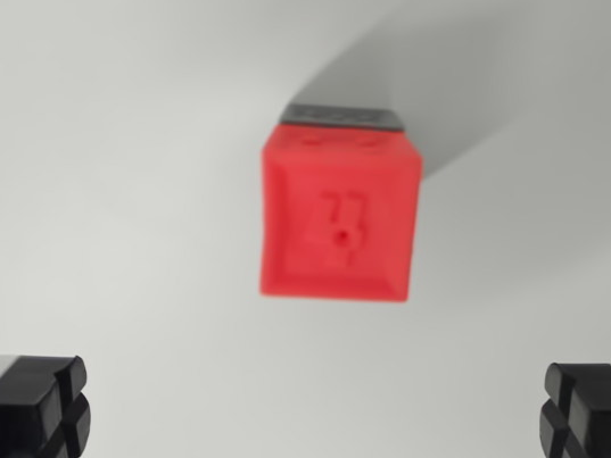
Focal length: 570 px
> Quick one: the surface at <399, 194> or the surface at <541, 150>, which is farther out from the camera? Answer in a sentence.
The surface at <541, 150> is deeper.
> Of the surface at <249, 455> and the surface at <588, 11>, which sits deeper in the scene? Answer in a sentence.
It would be the surface at <249, 455>.
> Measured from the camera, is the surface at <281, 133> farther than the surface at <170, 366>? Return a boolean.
false
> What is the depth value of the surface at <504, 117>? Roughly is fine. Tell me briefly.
Roughly 29 centimetres.
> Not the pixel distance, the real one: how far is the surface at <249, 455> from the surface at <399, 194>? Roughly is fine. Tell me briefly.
Looks like 23 centimetres.
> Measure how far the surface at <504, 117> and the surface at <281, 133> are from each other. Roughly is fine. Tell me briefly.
approx 13 centimetres
